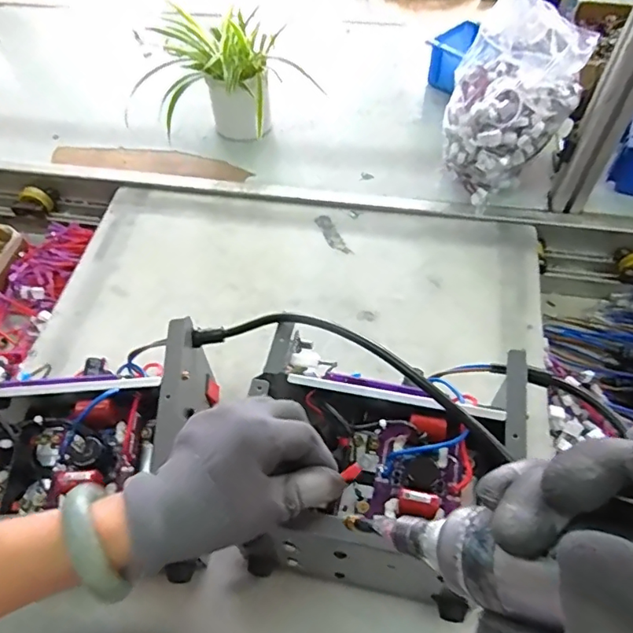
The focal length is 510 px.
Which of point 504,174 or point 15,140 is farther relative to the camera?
point 15,140

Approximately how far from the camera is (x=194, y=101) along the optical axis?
2.887 ft

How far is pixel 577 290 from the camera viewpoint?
0.717m

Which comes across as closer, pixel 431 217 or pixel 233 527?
pixel 233 527

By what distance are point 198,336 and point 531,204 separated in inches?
19.55

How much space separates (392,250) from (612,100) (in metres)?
0.289

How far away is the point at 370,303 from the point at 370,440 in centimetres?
25.9

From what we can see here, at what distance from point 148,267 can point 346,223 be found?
276 millimetres

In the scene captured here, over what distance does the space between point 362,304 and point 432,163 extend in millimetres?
282

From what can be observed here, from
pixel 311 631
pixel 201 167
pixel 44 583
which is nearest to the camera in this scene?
pixel 44 583

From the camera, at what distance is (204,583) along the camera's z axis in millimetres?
452

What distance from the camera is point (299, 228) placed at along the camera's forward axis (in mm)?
715

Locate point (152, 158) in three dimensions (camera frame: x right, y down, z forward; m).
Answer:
(-0.258, -0.247, 0.811)

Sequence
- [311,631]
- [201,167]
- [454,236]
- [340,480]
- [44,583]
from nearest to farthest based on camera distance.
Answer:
[44,583]
[340,480]
[311,631]
[454,236]
[201,167]

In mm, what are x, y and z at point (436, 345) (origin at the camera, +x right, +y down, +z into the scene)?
(139, 34, 597)

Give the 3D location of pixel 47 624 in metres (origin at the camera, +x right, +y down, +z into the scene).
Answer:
(-0.236, 0.270, 0.432)

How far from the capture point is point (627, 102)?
0.576 metres

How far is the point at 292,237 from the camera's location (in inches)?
27.87

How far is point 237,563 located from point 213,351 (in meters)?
0.244

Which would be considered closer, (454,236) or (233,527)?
(233,527)

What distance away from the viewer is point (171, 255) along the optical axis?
69.8 centimetres

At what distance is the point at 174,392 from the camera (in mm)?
411

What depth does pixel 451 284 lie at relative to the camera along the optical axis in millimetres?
650
